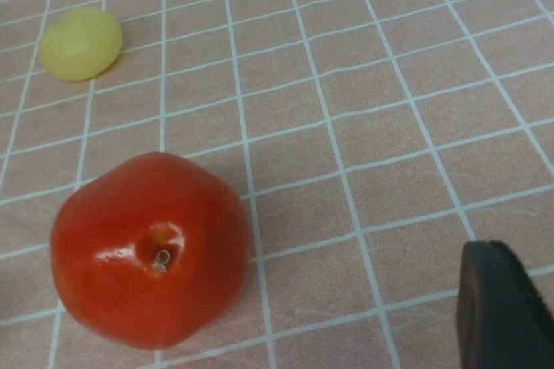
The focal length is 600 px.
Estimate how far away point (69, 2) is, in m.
0.48
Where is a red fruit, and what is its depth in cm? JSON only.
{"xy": [150, 231], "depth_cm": 21.6}
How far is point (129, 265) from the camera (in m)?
0.21
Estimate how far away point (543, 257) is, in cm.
25.8
